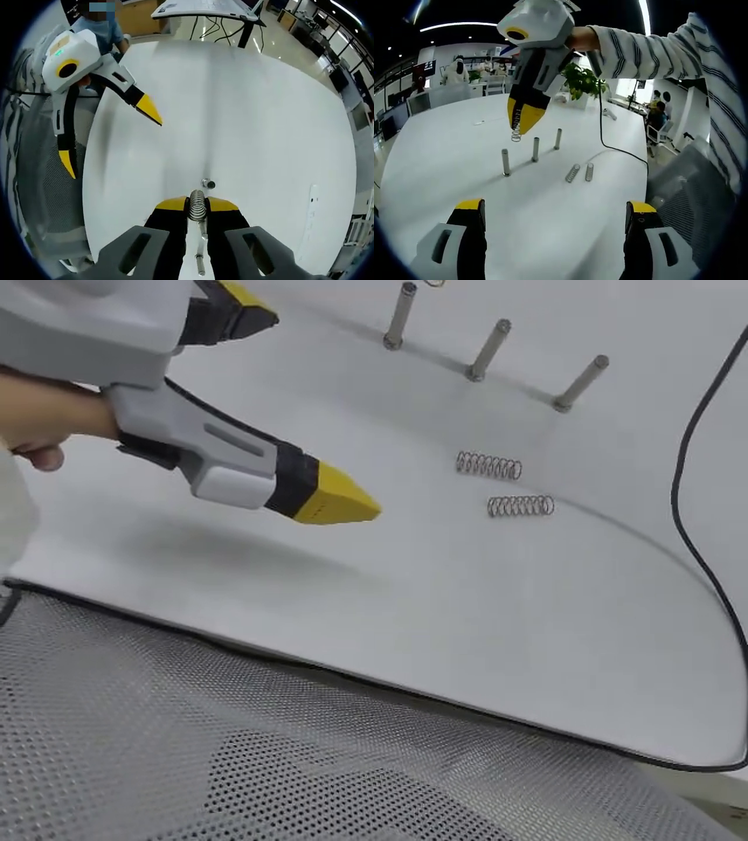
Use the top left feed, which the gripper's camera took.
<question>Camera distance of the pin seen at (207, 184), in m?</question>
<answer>0.17 m.</answer>
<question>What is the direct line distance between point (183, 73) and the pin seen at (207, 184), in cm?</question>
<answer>26 cm.</answer>
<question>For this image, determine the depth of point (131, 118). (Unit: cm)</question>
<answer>25 cm.</answer>
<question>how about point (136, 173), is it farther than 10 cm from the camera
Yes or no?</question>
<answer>Yes.</answer>
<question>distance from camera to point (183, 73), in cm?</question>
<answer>29 cm.</answer>
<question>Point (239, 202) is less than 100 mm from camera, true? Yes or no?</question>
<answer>No.</answer>
